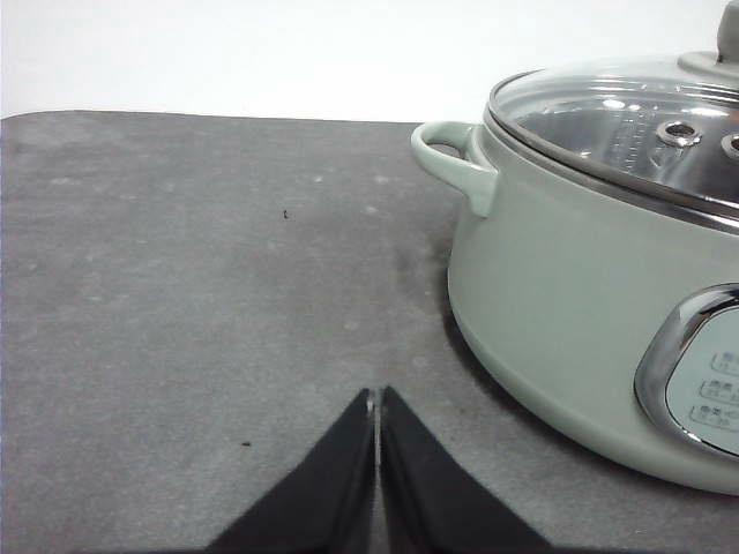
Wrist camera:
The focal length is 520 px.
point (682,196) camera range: 18 cm
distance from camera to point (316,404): 28 cm
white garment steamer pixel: No white garment steamer in view
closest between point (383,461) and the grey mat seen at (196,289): Point (383,461)
